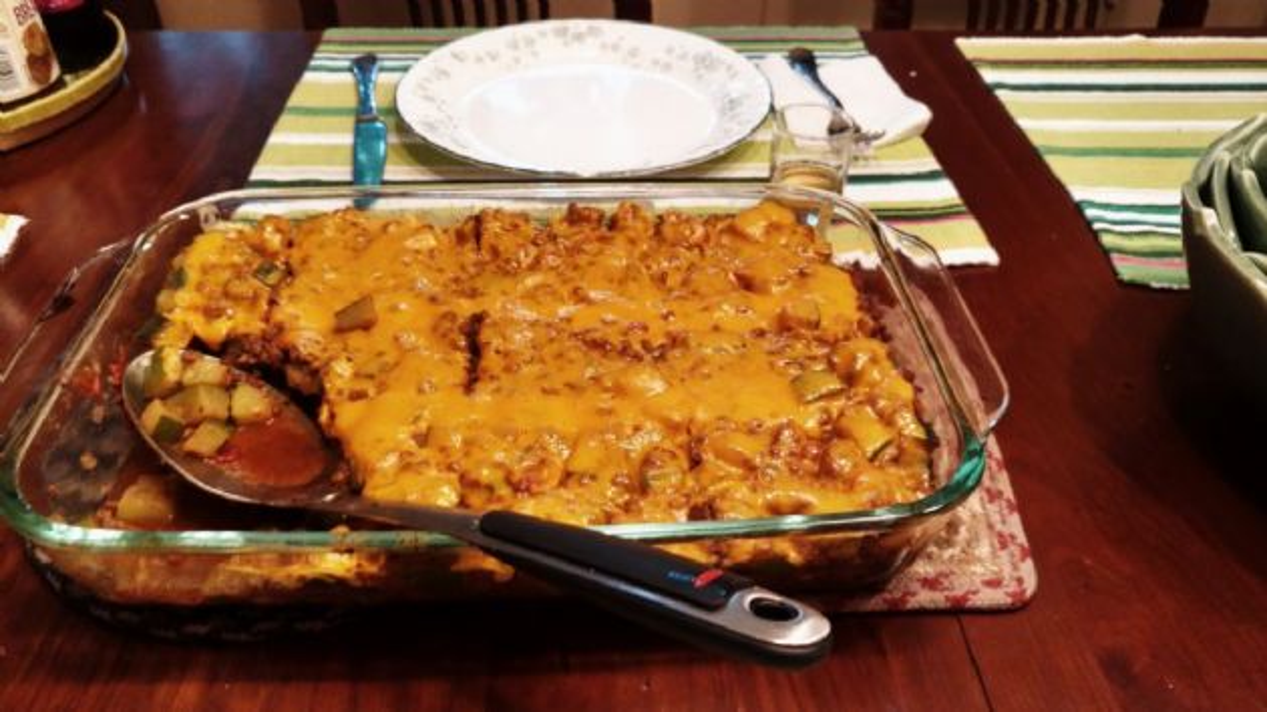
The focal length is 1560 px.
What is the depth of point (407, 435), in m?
0.73
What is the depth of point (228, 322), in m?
0.80
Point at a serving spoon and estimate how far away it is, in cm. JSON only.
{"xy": [503, 540], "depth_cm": 66.3}
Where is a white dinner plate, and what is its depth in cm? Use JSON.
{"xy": [582, 97], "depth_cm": 107.4}
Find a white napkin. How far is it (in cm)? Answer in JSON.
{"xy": [853, 93], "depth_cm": 107.4}
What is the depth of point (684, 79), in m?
1.09
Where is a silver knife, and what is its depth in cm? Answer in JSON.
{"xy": [367, 125], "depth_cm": 101.8}
